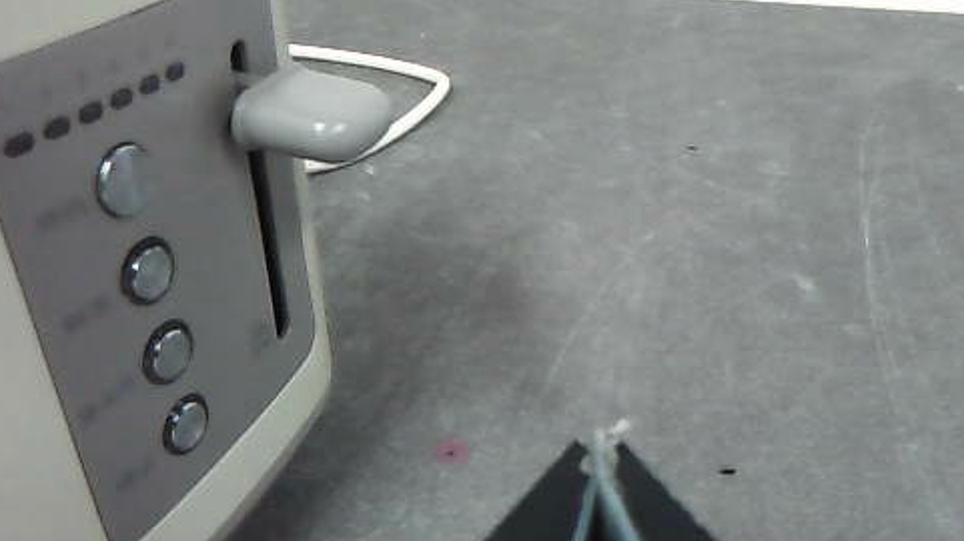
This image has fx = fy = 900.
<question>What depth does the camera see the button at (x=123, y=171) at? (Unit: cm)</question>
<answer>17.1 cm</answer>
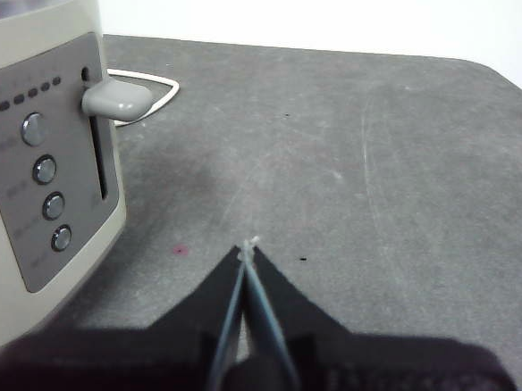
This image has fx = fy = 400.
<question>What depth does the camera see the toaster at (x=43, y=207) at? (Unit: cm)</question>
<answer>18.7 cm</answer>
